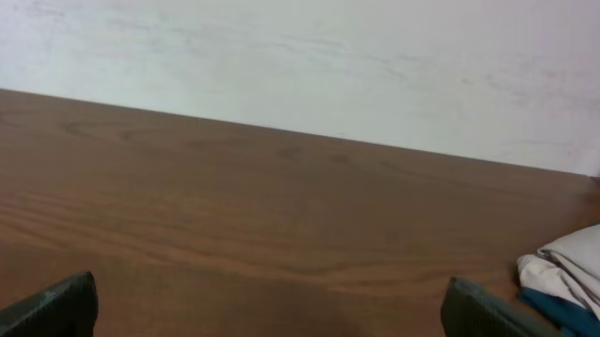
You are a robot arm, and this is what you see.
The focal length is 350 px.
[request] Gripper needs to face the garment @ column 574, row 320. What's the shift across and up/down? Use inches.
[reply] 10.4 inches to the right, 6.7 inches down
[request] With respect to the gripper, is the white cloth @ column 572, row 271 located on the left or on the right?
[reply] right
[request] By how much should the gripper move forward to bring its tips level with the garment @ column 574, row 320? Use inches.
[reply] around 6.0 inches
[request] Moving forward 10 inches along where it's aimed, does the hand stay short of the white cloth?
[reply] no
